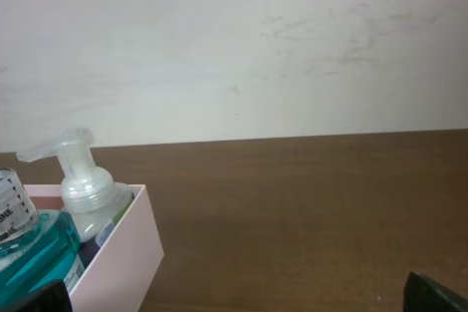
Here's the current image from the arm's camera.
The separation between the fingertips and the blue mouthwash bottle located at (x=26, y=237) measures 14.5 centimeters.
